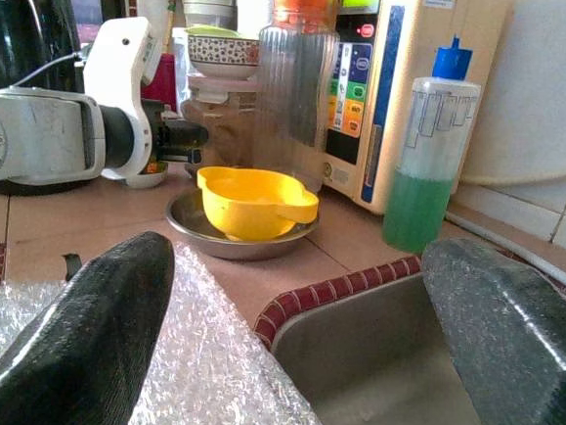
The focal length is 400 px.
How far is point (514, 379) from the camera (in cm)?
6.6
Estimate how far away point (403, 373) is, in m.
0.444
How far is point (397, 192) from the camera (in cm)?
40.9
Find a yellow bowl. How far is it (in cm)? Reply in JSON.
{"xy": [251, 204], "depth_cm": 35.7}
